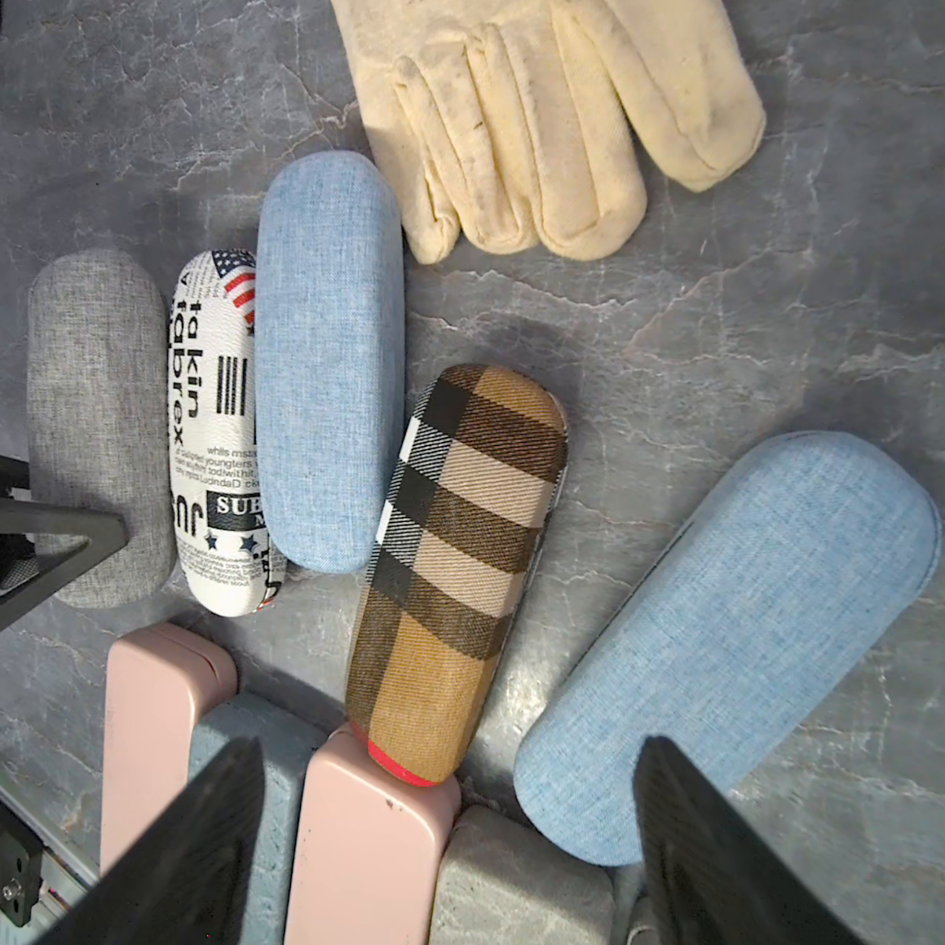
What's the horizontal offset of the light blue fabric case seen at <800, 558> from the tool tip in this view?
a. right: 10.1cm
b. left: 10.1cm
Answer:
a. right: 10.1cm
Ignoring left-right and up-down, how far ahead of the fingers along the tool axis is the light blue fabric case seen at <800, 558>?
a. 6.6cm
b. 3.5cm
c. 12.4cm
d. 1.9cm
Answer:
a. 6.6cm
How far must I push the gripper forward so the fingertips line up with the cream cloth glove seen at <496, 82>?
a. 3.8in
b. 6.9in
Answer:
b. 6.9in
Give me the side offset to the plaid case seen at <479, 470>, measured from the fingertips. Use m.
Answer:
right: 0.012m
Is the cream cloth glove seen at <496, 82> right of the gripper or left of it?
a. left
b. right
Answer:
b. right
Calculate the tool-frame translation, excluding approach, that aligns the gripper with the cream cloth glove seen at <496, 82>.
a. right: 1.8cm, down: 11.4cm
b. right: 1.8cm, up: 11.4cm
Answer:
b. right: 1.8cm, up: 11.4cm
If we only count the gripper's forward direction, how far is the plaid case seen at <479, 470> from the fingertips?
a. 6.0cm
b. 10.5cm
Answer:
b. 10.5cm
